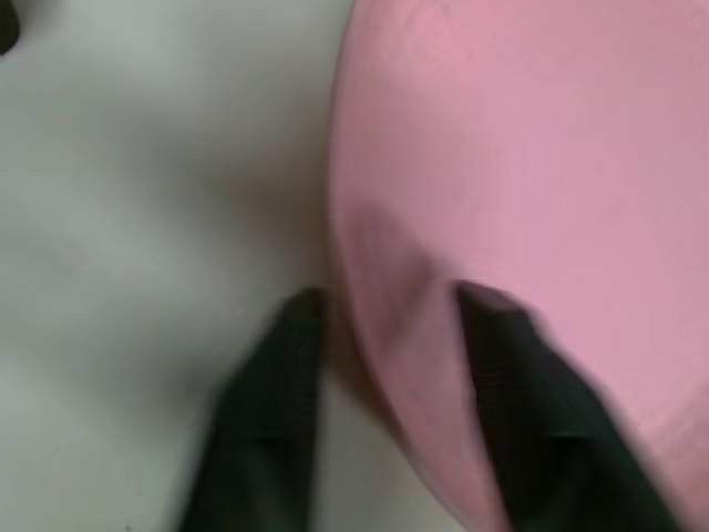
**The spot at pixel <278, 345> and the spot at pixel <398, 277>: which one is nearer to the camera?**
spot at pixel <278, 345>

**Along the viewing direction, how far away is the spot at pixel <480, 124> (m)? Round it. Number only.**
0.11

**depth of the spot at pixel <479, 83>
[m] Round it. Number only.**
0.11

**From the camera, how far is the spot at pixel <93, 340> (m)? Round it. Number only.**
0.09

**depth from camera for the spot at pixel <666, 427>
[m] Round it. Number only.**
0.13

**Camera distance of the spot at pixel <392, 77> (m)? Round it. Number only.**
0.11

